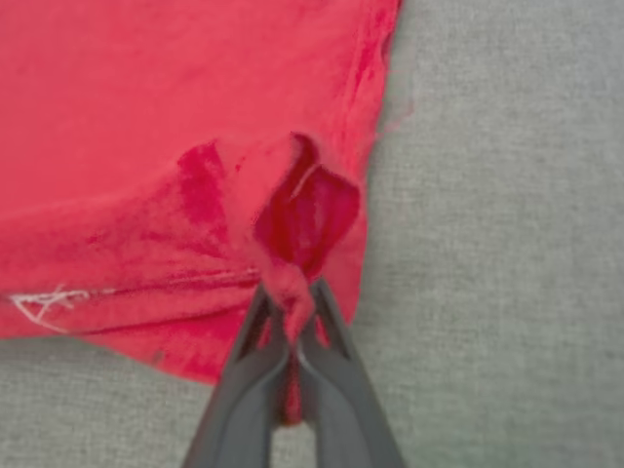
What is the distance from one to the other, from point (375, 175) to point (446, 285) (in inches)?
1.88

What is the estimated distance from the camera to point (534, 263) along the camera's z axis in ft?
0.497

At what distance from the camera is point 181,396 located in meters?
0.139

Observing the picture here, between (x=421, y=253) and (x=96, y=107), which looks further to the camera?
(x=96, y=107)

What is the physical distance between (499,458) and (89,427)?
0.389 feet

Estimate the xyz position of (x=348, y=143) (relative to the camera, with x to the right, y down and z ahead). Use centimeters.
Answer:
(1.3, -3.3, 17.5)

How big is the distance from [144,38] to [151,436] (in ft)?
0.609

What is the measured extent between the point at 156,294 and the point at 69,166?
3.25 inches

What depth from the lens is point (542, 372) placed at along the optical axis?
0.135 m

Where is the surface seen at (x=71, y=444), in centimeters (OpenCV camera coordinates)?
(-7.3, 6.4, 13.6)

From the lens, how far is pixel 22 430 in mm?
139

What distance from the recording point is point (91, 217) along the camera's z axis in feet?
0.440

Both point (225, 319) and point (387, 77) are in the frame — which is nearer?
point (225, 319)

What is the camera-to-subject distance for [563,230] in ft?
0.515

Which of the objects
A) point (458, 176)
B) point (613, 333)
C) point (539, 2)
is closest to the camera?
point (613, 333)

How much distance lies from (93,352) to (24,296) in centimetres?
2.9

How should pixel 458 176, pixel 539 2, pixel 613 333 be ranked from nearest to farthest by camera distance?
pixel 613 333, pixel 458 176, pixel 539 2

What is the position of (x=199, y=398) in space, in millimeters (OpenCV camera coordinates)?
(-34, 49, 138)

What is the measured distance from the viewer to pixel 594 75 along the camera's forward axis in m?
0.193

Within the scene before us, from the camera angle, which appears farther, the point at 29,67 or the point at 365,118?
the point at 29,67

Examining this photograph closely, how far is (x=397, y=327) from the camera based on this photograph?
0.144m

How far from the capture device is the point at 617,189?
16.3 centimetres

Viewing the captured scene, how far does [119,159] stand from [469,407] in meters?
0.154
